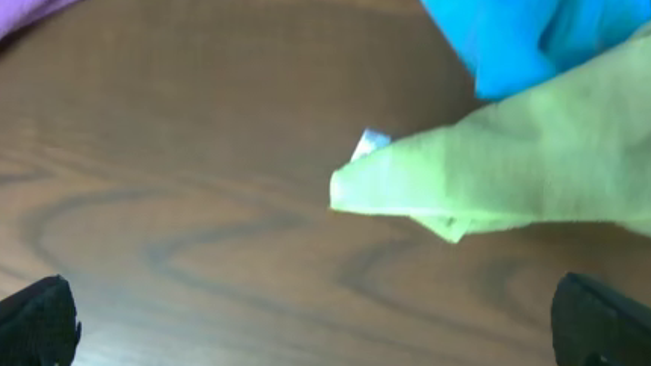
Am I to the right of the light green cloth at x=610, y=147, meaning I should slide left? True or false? False
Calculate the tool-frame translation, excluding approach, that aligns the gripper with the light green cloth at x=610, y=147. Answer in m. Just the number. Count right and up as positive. [0.195, -0.068]
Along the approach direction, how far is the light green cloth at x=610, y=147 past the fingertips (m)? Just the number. 0.211
